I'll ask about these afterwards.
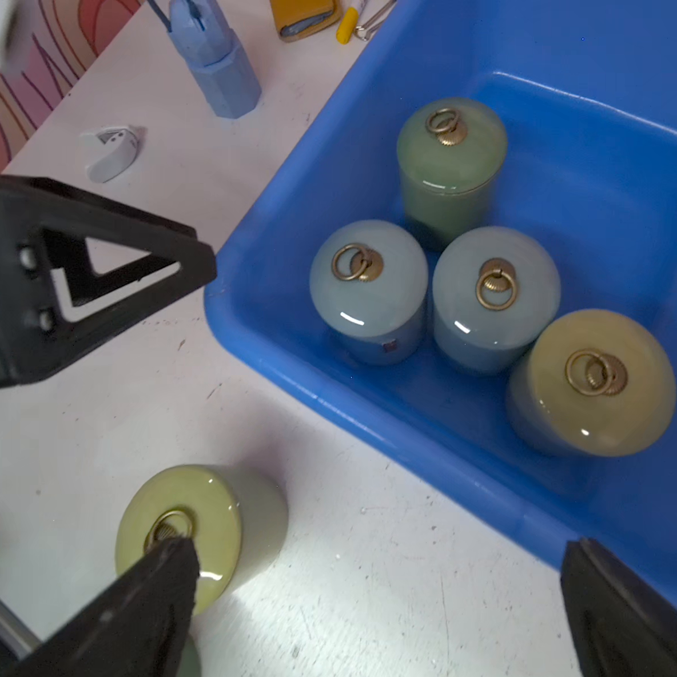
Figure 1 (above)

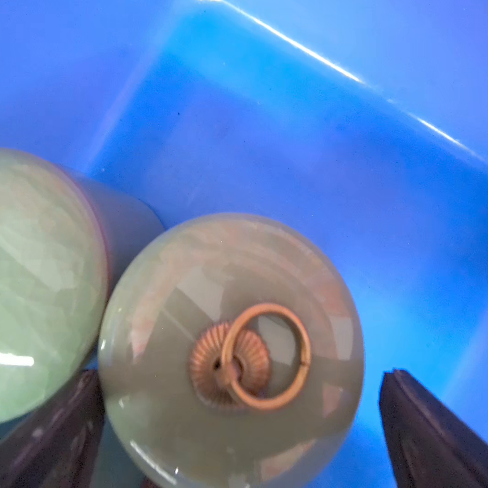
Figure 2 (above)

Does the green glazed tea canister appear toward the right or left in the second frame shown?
left

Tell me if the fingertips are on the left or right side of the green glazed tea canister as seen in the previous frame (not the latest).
left

